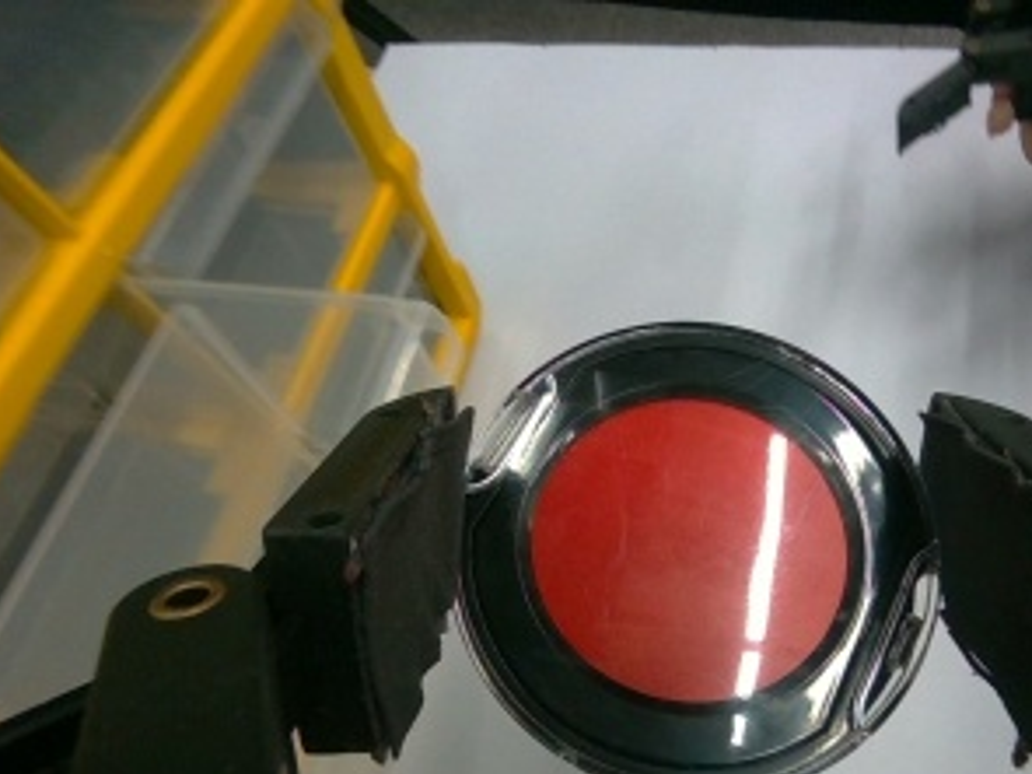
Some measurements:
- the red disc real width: 35 millimeters
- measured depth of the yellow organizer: 204 millimeters
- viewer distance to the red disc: 87 millimeters
